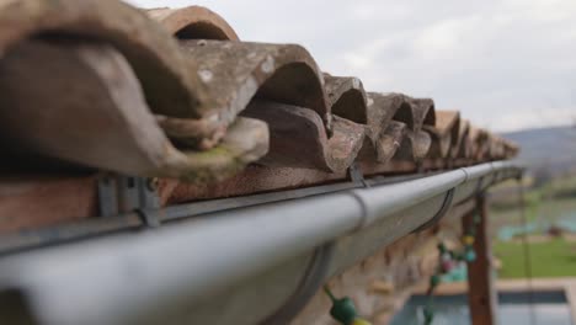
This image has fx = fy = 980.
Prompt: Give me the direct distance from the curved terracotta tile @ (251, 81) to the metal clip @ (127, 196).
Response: 0.193 m

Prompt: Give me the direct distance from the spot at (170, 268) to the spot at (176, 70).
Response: 0.258 m

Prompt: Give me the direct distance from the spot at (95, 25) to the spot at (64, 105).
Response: 0.083 m

